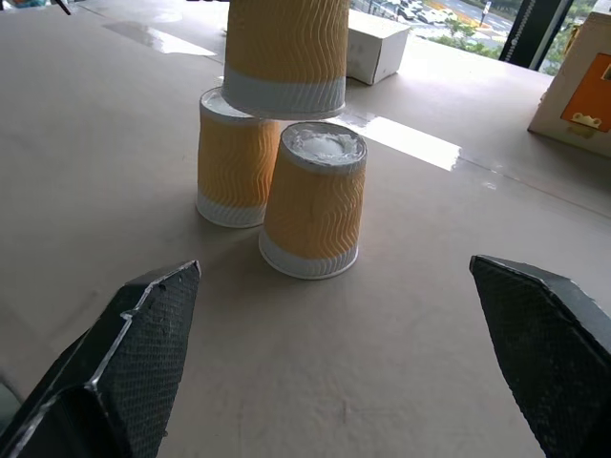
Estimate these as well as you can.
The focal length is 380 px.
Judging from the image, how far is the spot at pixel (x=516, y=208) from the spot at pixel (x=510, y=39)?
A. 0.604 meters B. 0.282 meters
A. 0.604 meters
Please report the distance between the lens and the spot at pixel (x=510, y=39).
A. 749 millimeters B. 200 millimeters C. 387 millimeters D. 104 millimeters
A. 749 millimeters
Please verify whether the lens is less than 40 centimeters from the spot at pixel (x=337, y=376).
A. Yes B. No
A. Yes
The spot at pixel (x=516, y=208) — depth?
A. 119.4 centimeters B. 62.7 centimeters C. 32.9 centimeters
C. 32.9 centimeters
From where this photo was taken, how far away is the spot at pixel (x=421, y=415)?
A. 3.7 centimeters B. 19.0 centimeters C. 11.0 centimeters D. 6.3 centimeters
B. 19.0 centimeters
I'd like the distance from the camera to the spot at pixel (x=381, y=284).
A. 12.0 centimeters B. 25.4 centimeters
B. 25.4 centimeters
